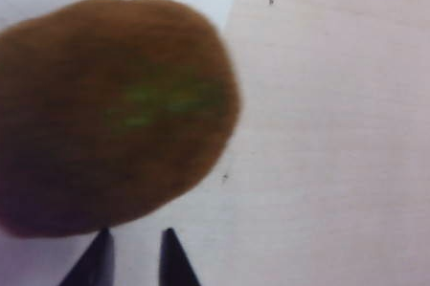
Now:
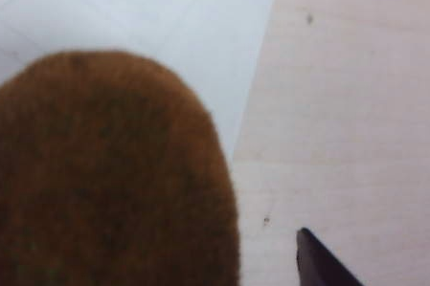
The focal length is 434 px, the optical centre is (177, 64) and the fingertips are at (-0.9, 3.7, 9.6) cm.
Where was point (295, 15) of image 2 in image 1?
out of view
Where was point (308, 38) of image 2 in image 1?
[269, 18]
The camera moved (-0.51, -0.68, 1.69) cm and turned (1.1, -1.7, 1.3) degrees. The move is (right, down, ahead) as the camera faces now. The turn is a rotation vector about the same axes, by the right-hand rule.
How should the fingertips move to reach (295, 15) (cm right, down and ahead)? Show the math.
Same point in image 1: out of view, so can't triangulate
Depth by eye ≈ 15.2 cm
Right of the camera = (x − centre x) × depth ÷ focal length = (295 − 177) × 15.2 ÷ 434 = 4.1 cm
Down from the camera = (y − centre y) × depth ÷ focal length = (15 − 64) × 15.2 ÷ 434 = -1.7 cm
Offset = (right, down, depth) − fingertips = (4.1, -1.7, 15.2) − (-0.9, 3.7, 9.6) = (5.0, -5.4, 5.6) cm
Is that point where the fingertips would close? no
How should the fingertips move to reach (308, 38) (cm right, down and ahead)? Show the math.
Same point in image 1: (269, 18)
Lens distortion: small
Without the rotation = (269, 18) rotated by (-1.1, 1.7, -1.3) degrees = (281, 24)
Parallax in x = 281 − 308 = -27 px
Pixels from centre = 281 − 177 = 104 px
Depth = (focal length × move right − pixels from centre × move ahead) ÷ parallax = (434 × (-0.51) − 104 × 1.69) ÷ (-27) = (-221.34 − 175.76) ÷ (-27) = -397.1 ÷ (-27) = 14.7 cm
Right of the camera = (x − centre x) × depth ÷ focal length = (308 − 177) × 14.7 ÷ 434 = 4.4 cm
Down from the camera = (y − centre y) × depth ÷ focal length = (38 − 64) × 14.7 ÷ 434 = -0.9 cm
Offset = (right, down, depth) − fingertips = (4.4, -0.9, 14.7) − (-0.9, 3.7, 9.6) = (5.3, -4.6, 5.1) cm
Is that point where the fingertips would close? no
